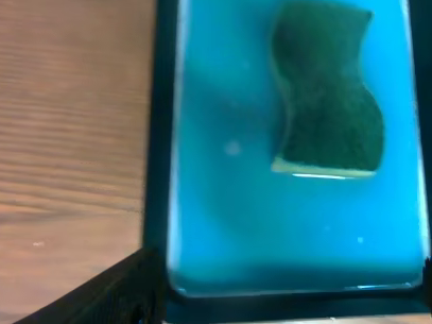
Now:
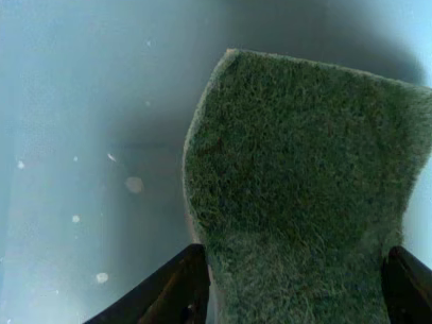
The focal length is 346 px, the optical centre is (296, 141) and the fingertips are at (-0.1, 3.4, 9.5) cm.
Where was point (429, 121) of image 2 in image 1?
[360, 22]
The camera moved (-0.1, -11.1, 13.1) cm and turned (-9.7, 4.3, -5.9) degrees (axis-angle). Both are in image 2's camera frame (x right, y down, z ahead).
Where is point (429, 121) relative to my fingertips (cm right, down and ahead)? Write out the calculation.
Match in image 1: (360, 22)
Lens distortion: small
Without the rotation = (360, 22) rotated by (9.7, -4.3, 5.9) degrees = (353, -40)
Disparity in y = -40 - 121 = -161 px
Pixels from centre = -40 - 141 = -181 px
Depth = (focal length * move down - pixels from centre * move ahead) / disparity = (346 * (-11.1) - (-181) * 13.1) / (-161) = (-3840.6 - (-2371.1)) / (-161) = -1469.5 / (-161) = 9.1 cm
Right of the camera = (x - centre x) * depth / focal length = (429 - 296) * 9.1 / 346 = 3.5 cm
Down from the camera = (y - centre y) * depth / focal length = (121 - 141) * 9.1 / 346 = -0.5 cm
From the fingertips = (right, down, depth) - fingertips = (3.5, -0.5, 9.1) - (-0.1, 3.4, 9.5) = (3.6, -3.9, -0.4) cm
Is that point where the fingertips would close? no
